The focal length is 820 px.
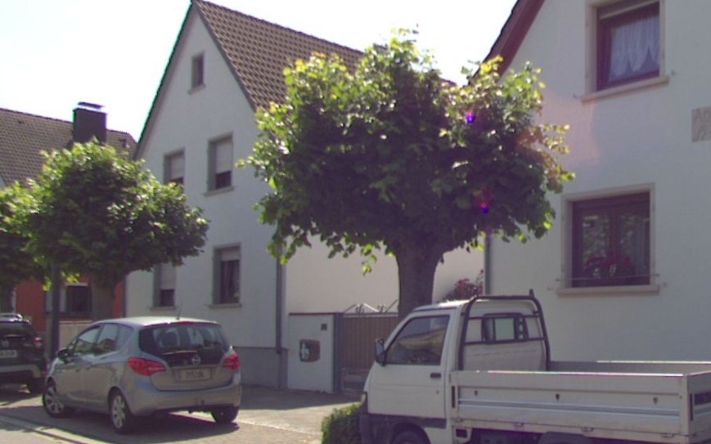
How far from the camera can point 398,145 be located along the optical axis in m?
9.71

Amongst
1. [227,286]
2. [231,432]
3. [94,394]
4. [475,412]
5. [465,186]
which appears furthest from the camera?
[227,286]

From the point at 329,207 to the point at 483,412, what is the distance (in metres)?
4.33

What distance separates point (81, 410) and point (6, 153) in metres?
24.6

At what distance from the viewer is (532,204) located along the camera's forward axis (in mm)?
9610

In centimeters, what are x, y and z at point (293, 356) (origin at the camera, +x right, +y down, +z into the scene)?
(-129, 282, 1789)

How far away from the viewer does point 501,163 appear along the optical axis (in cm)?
922

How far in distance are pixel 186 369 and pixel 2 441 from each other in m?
2.50

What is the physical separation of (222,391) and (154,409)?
0.99m

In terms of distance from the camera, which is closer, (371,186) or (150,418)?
(371,186)

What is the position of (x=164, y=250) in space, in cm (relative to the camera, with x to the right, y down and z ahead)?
(-367, 58, 1702)

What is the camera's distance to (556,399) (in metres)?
6.06

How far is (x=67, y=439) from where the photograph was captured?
11.6m

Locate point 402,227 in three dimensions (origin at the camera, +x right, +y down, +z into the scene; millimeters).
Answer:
(608, 68, 10055)

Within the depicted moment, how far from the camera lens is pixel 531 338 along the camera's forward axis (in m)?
7.52

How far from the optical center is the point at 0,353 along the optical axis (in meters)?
17.6

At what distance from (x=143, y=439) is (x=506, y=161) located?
6.20m

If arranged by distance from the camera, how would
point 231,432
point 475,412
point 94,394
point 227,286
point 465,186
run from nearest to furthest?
1. point 475,412
2. point 465,186
3. point 231,432
4. point 94,394
5. point 227,286

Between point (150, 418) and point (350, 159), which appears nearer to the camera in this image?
point (350, 159)

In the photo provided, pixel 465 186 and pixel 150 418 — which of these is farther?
pixel 150 418

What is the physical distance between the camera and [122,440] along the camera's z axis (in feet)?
37.5

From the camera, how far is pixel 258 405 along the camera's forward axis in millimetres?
15201

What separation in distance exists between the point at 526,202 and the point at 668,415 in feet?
15.0
